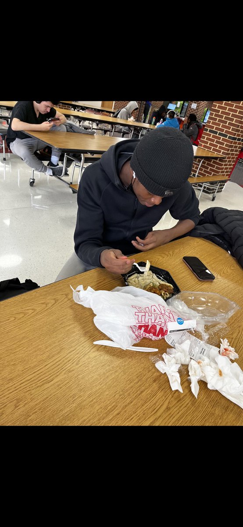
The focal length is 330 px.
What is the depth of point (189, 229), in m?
1.388
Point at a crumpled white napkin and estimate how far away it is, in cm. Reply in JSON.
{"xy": [170, 371], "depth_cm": 76.4}
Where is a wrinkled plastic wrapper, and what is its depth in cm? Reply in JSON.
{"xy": [127, 313], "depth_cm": 79.7}
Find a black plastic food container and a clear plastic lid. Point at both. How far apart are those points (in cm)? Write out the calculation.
Black plastic food container: pixel (158, 274), depth ≈ 104.3 cm
Clear plastic lid: pixel (203, 306), depth ≈ 97.9 cm
Difference in the image plane ≈ 15.6 cm
Depth difference = 104.3 − 97.9 = 6.4 cm
Total distance = √(difference in the image plane² + depth difference²) = √(15.6² + 6.4²) = 16.9 cm
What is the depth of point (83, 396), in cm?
67.7
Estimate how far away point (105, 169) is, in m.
1.070
